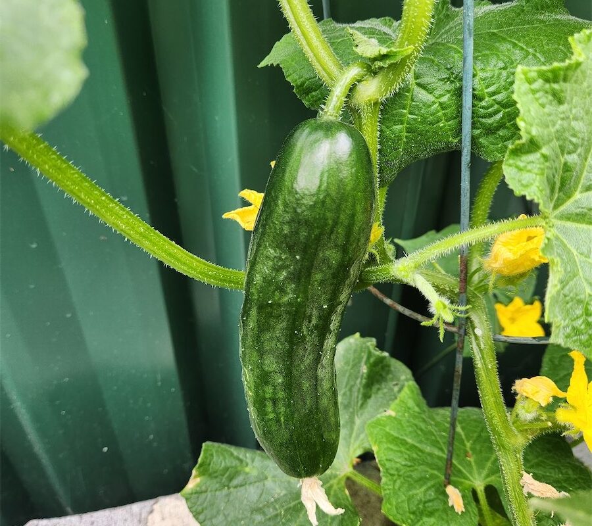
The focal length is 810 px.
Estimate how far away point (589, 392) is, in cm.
39.3
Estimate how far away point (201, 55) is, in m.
0.482
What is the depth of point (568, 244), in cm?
34.5
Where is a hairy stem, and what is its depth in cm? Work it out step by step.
Location: (443, 248)
Edges: (361, 281), (539, 215)
Apparent span = √((539 − 361)² + (281 − 215)²) = 190 px
True span ≈ 8.7 cm
Distance from the camera = focal length × true span ÷ apparent span = 810 × 8.7 ÷ 190 = 37.1 cm
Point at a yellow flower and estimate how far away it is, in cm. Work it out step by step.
Location: (516, 252)
Edges: (487, 269), (544, 235)
Apparent span = √((544 − 487)² + (269 − 235)²) = 66 px
True span ≈ 3.1 cm
Distance from the camera = focal length × true span ÷ apparent span = 810 × 3.1 ÷ 66 = 38.0 cm
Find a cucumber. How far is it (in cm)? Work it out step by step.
Location: (303, 290)
Edges: (282, 469), (324, 119)
Apparent span = √((324 − 282)² + (469 − 119)²) = 353 px
True span ≈ 15.2 cm
Distance from the camera = focal length × true span ÷ apparent span = 810 × 15.2 ÷ 353 = 34.9 cm
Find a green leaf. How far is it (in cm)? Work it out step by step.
Location: (377, 50)
Edges: (347, 31), (402, 58)
Apparent span = √((402 − 347)² + (58 − 31)²) = 61 px
True span ≈ 2.6 cm
Distance from the camera = focal length × true span ÷ apparent span = 810 × 2.6 ÷ 61 = 34.5 cm
